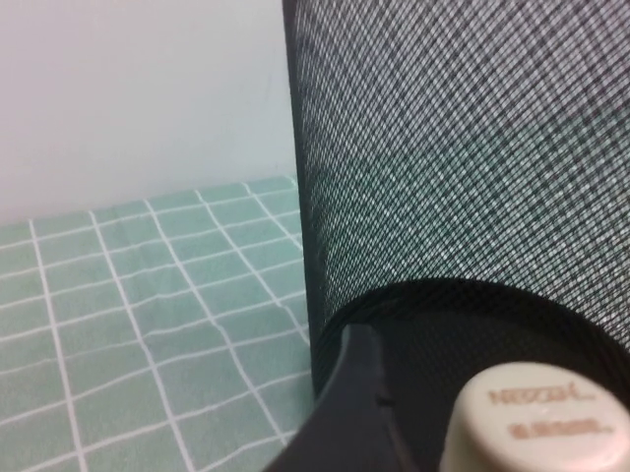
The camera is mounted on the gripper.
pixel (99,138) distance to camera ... 51.8 cm
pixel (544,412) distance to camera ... 11.1 cm
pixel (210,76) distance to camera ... 53.2 cm
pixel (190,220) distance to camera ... 52.4 cm
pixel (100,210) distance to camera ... 54.1 cm
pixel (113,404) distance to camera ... 33.7 cm
